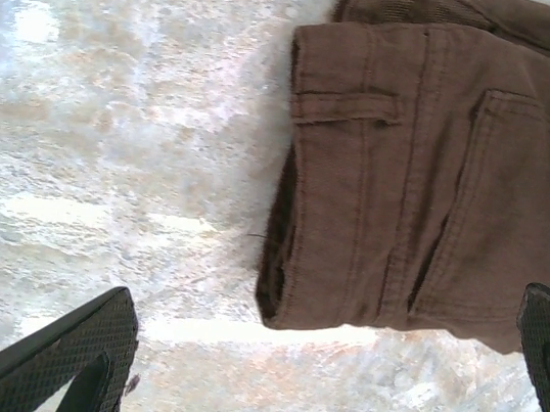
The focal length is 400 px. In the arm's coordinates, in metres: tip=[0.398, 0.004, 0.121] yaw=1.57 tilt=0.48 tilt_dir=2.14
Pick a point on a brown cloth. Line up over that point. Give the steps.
Brown cloth: pixel (466, 167)
Spot straight below the gripper: (235, 192)
Gap right in the image ≈ 0.102 m
Gap up in the image ≈ 0.012 m
Image right, in the arm's axes = (cos(yaw), sin(yaw)) = (cos(1.57), sin(1.57)) = (0.001, 1.000)
Image up, in the arm's axes = (-sin(yaw), cos(yaw)) = (-1.000, 0.001)
Move = gap right · image right + gap up · image up = 0.102 · (0.001, 1.000) + 0.012 · (-1.000, 0.001) = (-0.012, 0.102) m
Goal = tip + move = (0.398, 0.004) + (-0.012, 0.102) = (0.386, 0.106) m
Distance to move = √((-0.012)² + 0.102²) = 0.103 m
Lined up to begin with (within 0.02 m)? 0.103 ≥ 0.02, so no
